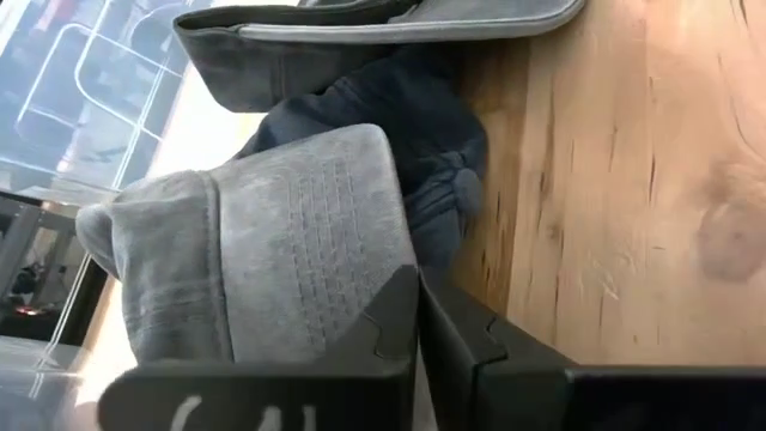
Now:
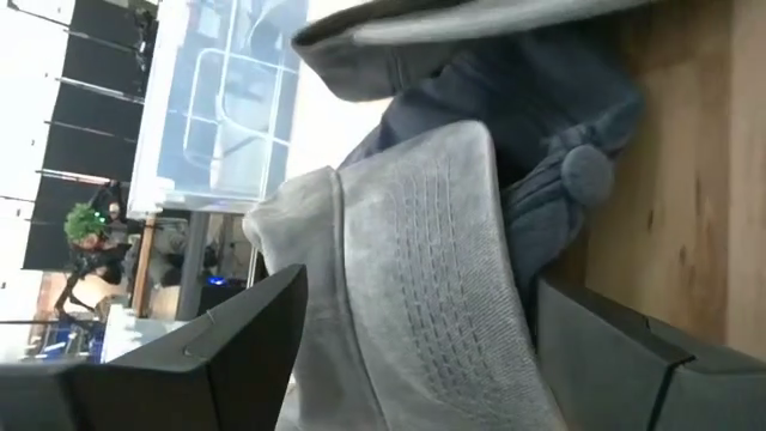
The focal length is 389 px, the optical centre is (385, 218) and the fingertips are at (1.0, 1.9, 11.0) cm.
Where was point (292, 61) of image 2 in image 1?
[177, 65]
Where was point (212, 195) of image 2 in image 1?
[54, 174]
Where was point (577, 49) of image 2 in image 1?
[439, 91]
